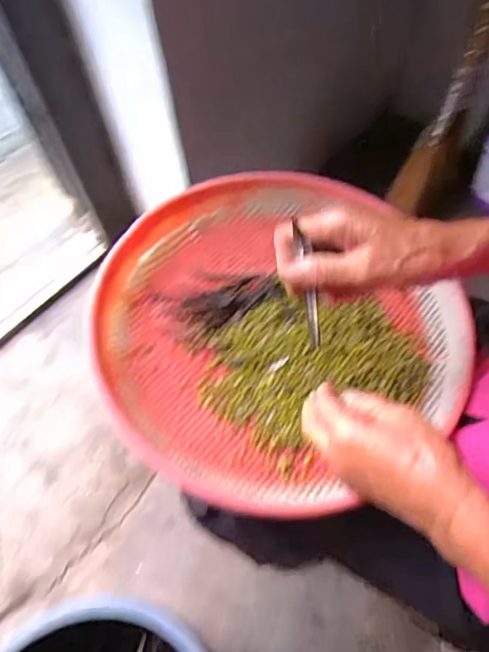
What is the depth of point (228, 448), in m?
0.45
